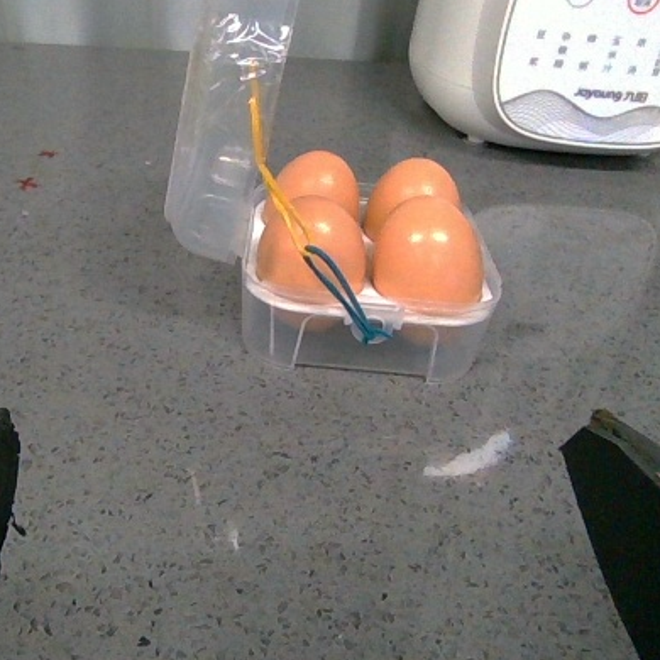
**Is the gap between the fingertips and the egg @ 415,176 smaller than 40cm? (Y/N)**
Y

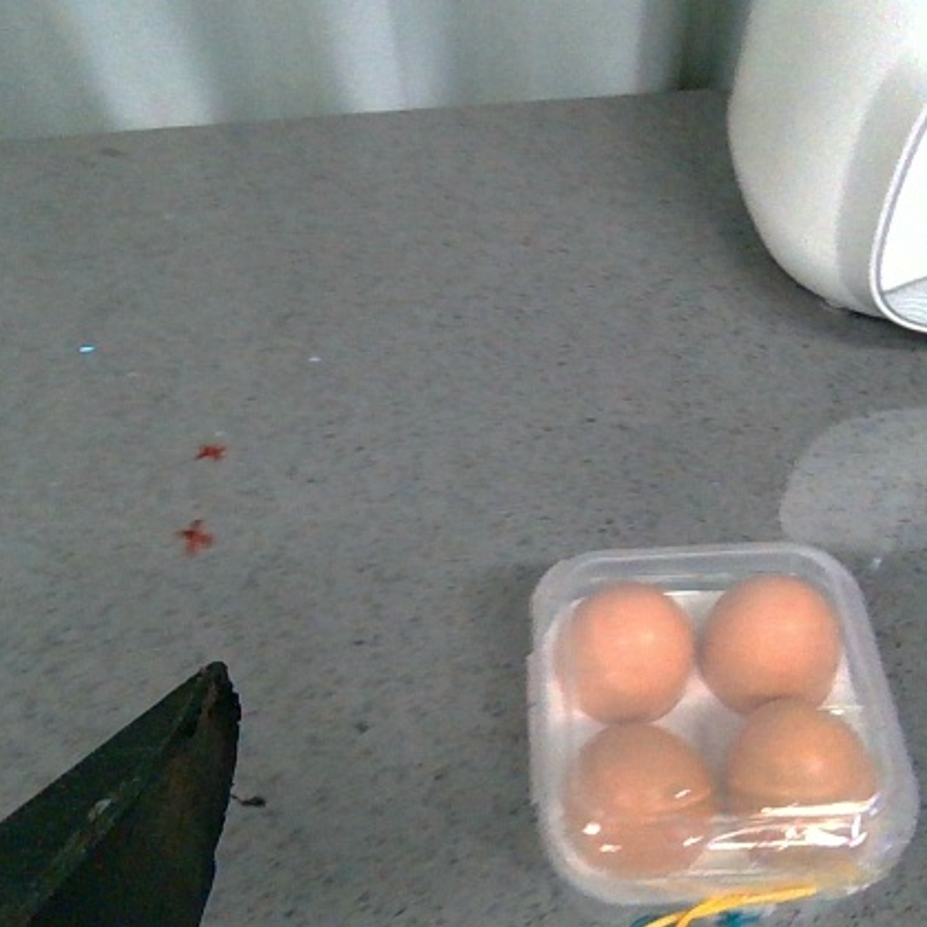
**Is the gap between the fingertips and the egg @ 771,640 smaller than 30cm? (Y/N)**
Y

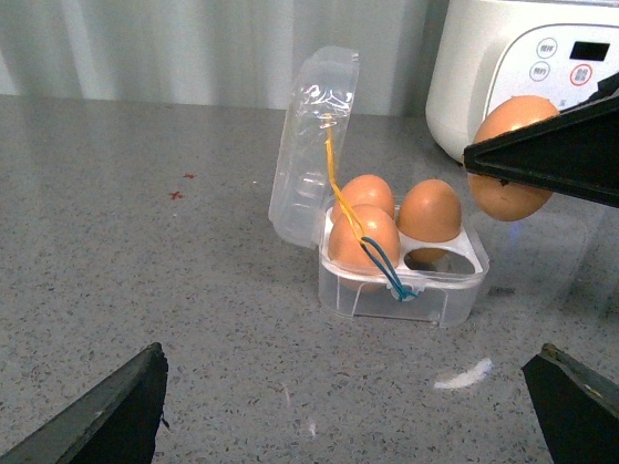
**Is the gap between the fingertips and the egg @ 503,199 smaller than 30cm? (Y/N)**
Y

